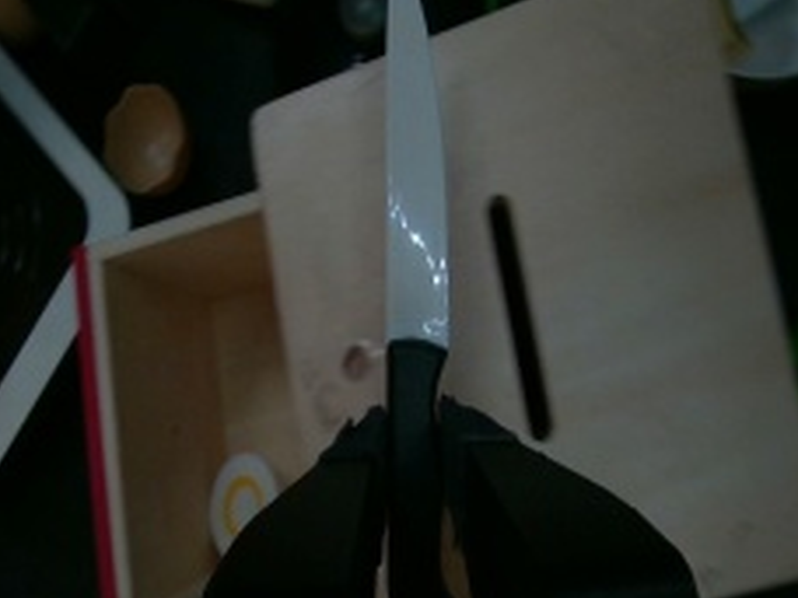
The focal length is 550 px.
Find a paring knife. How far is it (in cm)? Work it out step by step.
Location: (418, 271)
Endpoints: (391, 287), (447, 286)
Apparent size = sqrt((447 - 391)**2 + (287 - 286)**2) = 56 px
True size ~ 1.3 cm
Depth = focal length * true size / apparent size = 550 * 1.3 / 56 = 12.8 cm
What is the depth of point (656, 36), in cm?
16.9
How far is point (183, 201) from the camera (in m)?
0.307
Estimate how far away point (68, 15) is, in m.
0.295
